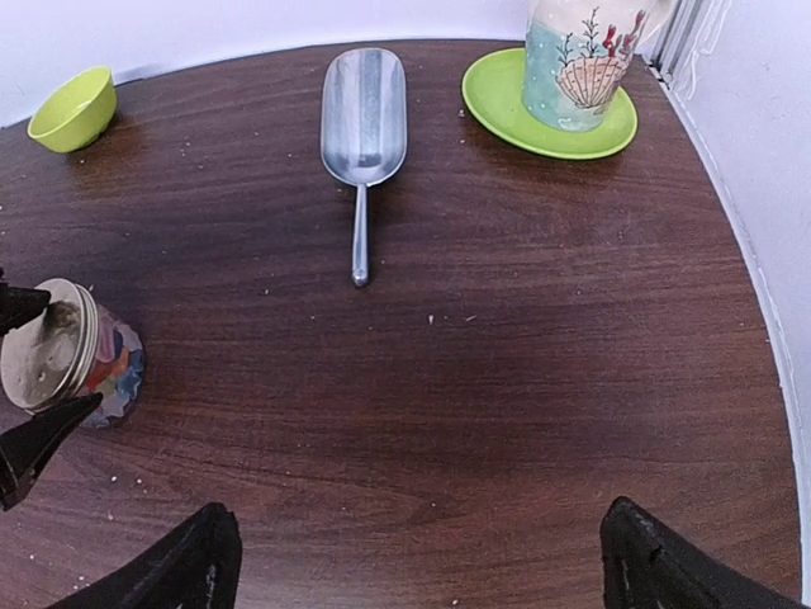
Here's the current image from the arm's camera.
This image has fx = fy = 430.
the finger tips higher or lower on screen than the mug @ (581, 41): lower
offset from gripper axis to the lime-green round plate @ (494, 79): 7.0 centimeters right; 13.0 centimeters up
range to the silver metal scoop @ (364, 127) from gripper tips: 25.0 centimeters
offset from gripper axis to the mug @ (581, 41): 11.0 centimeters right; 15.2 centimeters up
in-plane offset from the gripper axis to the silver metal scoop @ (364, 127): 3.4 centimeters left; 8.5 centimeters up
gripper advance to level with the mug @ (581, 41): 22.3 centimeters
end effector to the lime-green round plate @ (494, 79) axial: 32.8 centimeters
